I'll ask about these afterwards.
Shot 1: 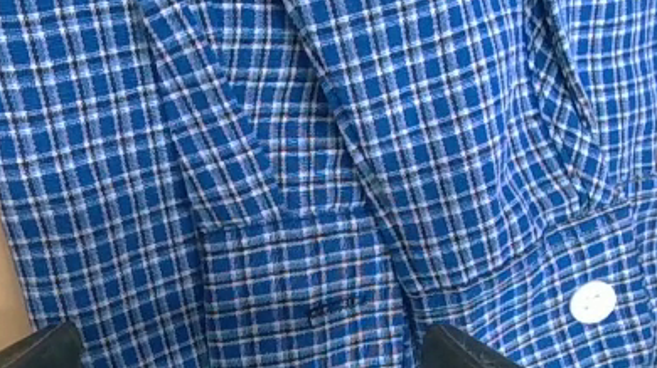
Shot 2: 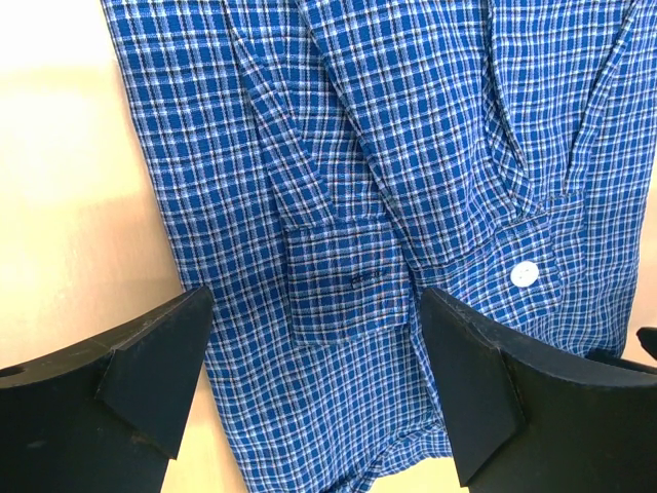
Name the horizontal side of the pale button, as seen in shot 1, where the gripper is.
Left
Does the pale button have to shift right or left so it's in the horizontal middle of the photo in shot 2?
Left
